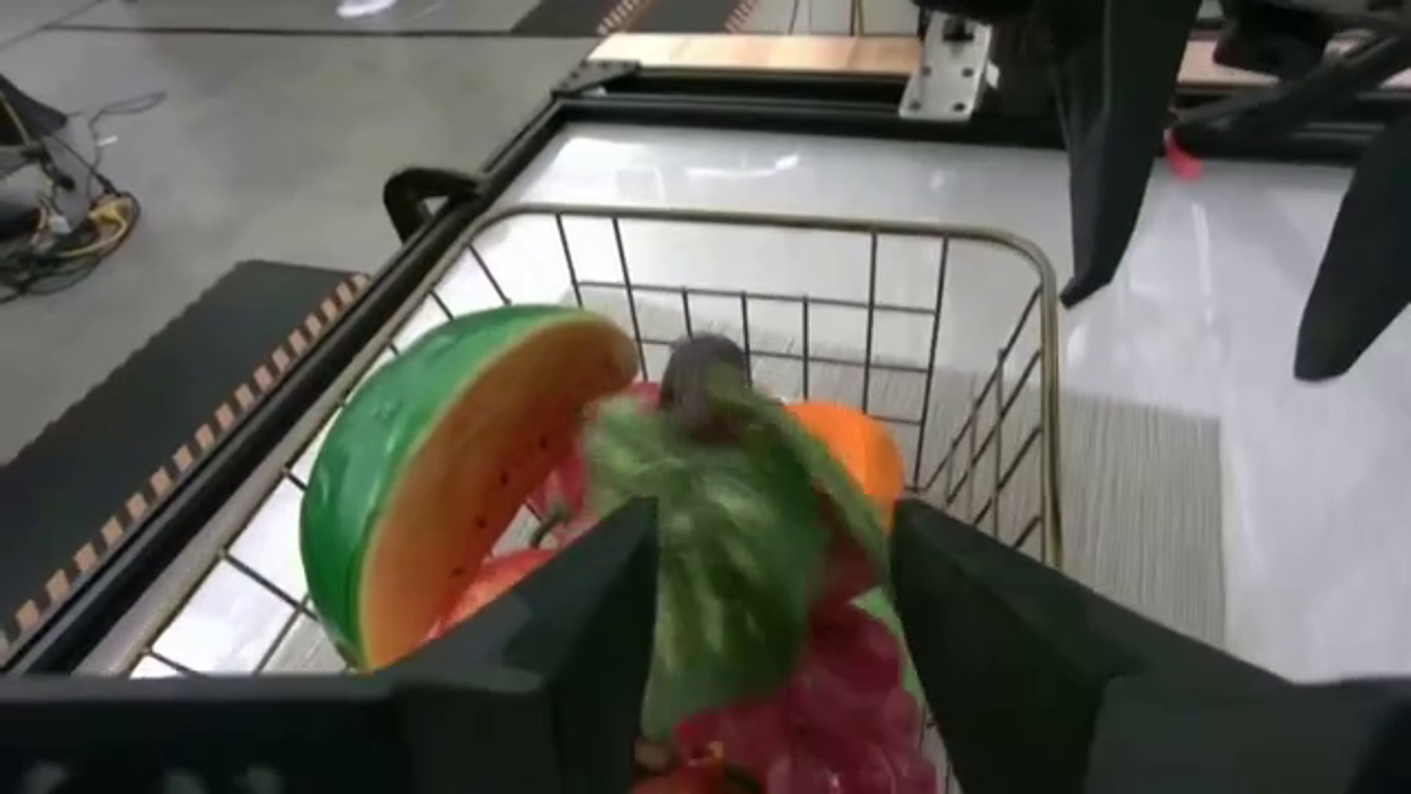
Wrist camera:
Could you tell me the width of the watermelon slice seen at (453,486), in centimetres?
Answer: 6.4 cm
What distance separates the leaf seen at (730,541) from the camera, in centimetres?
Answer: 12.4 cm
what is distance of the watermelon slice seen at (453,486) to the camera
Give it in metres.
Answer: 0.212 m
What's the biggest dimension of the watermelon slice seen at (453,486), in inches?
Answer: 4.5 in
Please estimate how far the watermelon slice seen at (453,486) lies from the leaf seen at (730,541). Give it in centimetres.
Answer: 11.9 cm
